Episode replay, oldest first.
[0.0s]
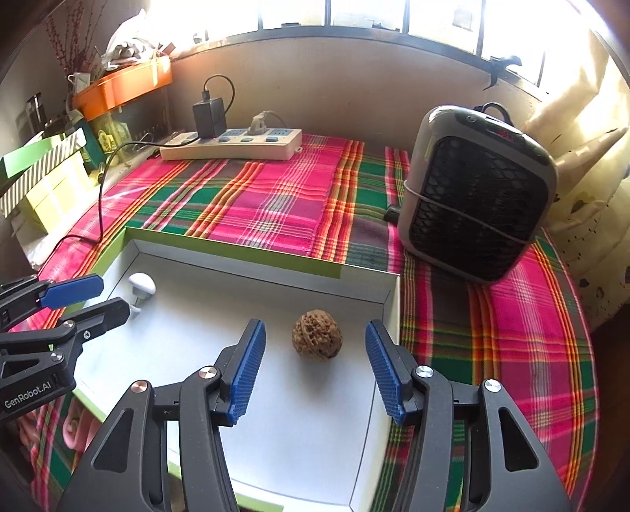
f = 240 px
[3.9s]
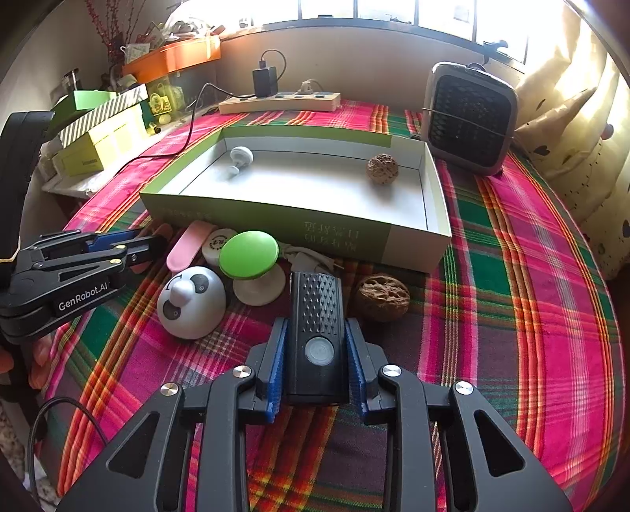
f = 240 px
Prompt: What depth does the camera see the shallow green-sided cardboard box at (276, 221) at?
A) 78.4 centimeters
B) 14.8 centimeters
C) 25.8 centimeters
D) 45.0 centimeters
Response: B) 14.8 centimeters

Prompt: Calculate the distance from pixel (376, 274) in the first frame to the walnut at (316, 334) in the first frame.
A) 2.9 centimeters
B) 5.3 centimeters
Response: B) 5.3 centimeters

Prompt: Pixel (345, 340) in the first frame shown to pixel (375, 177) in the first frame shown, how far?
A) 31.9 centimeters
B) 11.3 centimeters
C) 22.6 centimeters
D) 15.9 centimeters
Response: C) 22.6 centimeters

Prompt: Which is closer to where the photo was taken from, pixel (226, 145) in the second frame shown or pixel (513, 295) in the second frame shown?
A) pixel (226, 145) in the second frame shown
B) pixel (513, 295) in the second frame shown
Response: B) pixel (513, 295) in the second frame shown

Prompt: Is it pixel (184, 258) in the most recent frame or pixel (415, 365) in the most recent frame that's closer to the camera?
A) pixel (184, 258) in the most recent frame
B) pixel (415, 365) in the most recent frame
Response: B) pixel (415, 365) in the most recent frame

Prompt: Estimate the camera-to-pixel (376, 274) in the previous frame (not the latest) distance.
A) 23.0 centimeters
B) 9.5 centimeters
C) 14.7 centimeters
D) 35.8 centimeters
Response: C) 14.7 centimeters

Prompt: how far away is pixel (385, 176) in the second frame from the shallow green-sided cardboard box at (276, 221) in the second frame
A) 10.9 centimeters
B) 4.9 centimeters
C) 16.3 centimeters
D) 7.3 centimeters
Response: A) 10.9 centimeters

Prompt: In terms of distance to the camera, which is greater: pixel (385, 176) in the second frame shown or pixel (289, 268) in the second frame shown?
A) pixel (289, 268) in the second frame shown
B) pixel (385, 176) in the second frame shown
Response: B) pixel (385, 176) in the second frame shown

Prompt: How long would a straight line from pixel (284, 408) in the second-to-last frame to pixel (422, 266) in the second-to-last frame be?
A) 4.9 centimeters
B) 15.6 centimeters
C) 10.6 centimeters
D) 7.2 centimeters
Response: B) 15.6 centimeters

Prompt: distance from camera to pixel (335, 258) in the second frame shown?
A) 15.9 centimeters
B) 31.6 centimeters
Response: A) 15.9 centimeters

